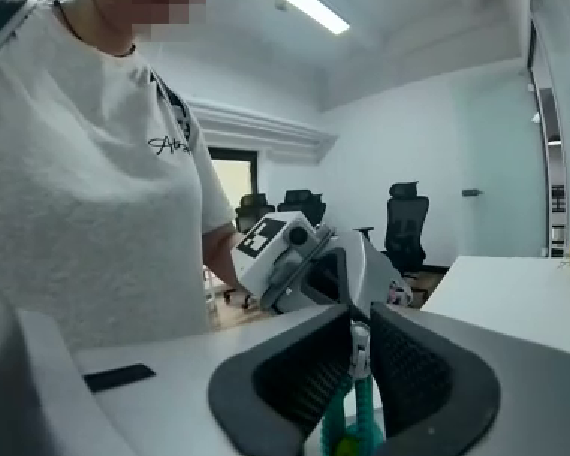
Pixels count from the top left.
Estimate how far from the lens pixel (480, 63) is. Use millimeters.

1374 mm

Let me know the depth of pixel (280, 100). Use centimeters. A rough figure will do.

296 cm

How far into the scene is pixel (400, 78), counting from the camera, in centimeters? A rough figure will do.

218 cm

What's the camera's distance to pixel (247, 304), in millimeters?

2586 mm

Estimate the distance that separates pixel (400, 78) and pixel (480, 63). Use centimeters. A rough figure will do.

102 cm

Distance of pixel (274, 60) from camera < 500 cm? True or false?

True

